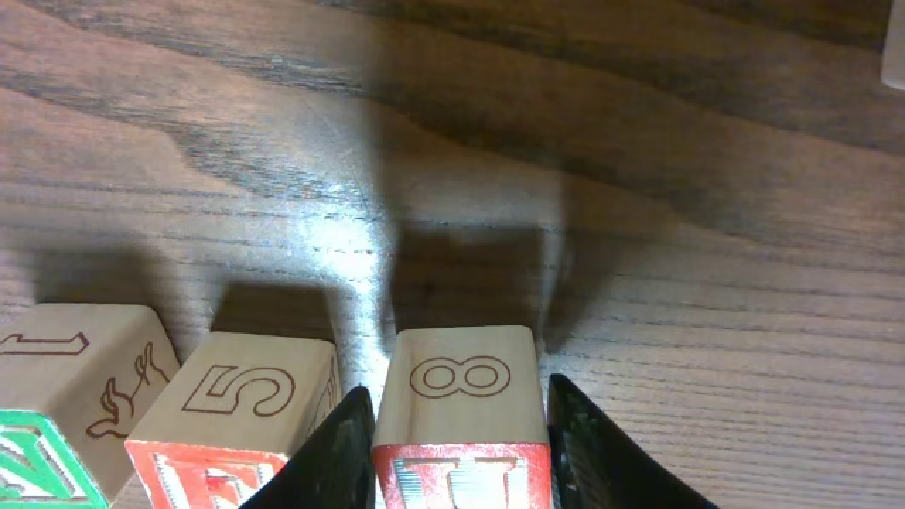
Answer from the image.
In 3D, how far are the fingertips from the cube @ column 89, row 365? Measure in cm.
Estimated at 7 centimeters.
